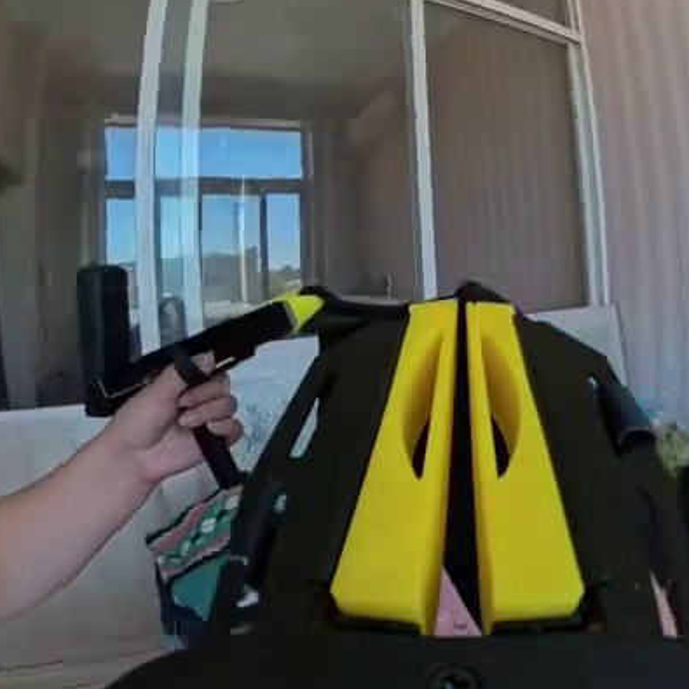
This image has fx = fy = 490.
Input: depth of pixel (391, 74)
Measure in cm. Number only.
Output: 169
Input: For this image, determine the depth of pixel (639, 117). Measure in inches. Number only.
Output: 69
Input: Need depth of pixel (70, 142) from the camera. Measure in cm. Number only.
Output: 134
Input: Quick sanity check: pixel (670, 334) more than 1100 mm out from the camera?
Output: yes
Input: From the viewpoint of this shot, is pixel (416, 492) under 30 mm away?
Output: no
